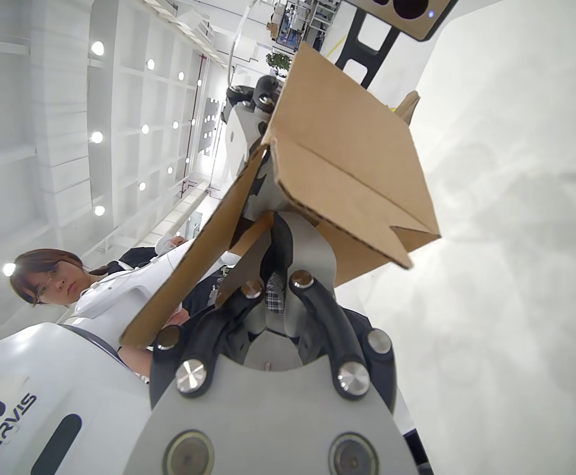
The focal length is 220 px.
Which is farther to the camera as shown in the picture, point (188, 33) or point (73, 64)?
point (188, 33)

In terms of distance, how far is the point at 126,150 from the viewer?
4683 millimetres

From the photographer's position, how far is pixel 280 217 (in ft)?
0.370

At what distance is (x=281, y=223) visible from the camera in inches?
4.36

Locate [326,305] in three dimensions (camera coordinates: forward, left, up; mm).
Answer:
(75, -16, -28)

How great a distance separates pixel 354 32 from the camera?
14.4 cm

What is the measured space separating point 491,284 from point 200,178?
7.616 meters

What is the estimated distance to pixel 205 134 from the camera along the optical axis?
266.16 inches

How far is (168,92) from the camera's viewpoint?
5394 millimetres

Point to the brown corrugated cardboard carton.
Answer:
(352, 154)

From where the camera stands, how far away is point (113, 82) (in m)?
3.885

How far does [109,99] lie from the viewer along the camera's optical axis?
3.849 m

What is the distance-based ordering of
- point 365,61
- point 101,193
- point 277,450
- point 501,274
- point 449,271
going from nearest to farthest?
point 277,450 < point 365,61 < point 501,274 < point 449,271 < point 101,193

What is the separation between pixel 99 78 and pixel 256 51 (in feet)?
12.637

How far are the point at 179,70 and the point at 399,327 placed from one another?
733.1 centimetres

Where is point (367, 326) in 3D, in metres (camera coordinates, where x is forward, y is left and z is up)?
(0.073, -0.030, -0.035)

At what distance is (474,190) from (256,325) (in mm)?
363

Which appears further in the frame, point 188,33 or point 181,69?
point 181,69
